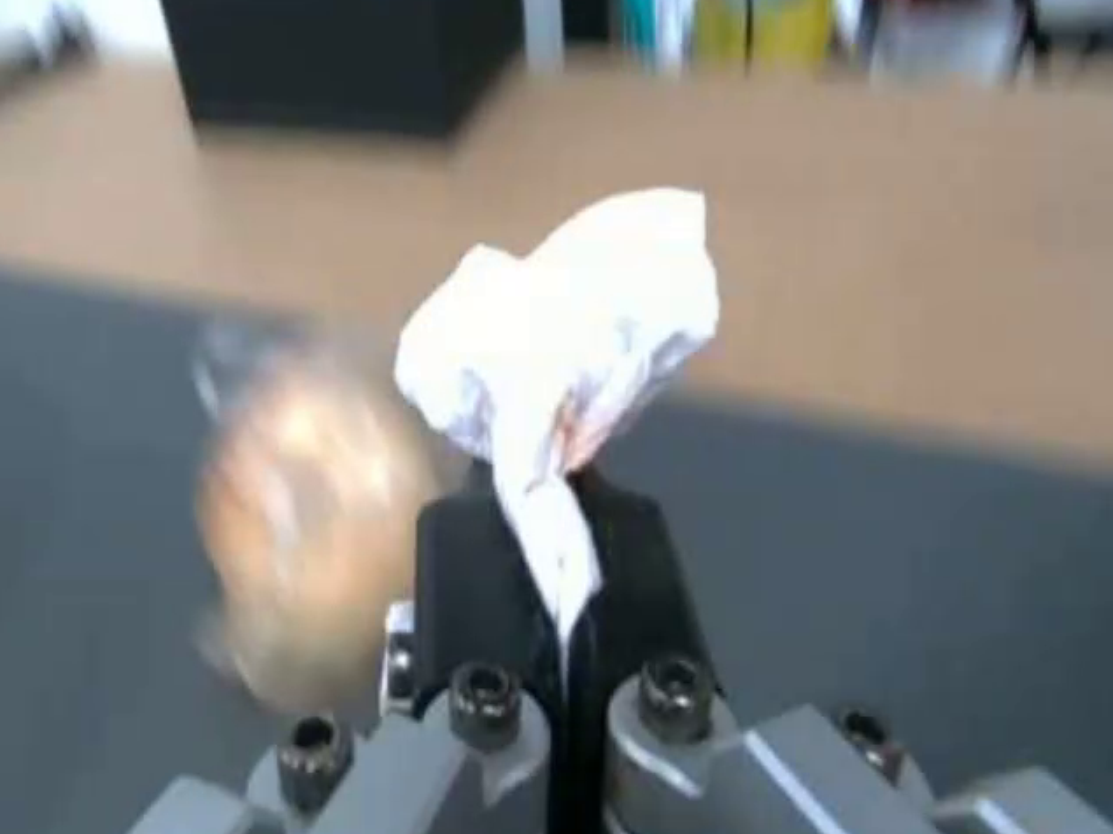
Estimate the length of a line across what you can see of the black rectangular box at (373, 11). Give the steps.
Physical size ≈ 21.8 cm
Edges: (169, 24), (519, 2)
Size in pixels = √((519 − 169)² + (24 − 2)²) = 351 px
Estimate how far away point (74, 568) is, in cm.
32.3
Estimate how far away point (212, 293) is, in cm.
43.4
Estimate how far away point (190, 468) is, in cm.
34.7
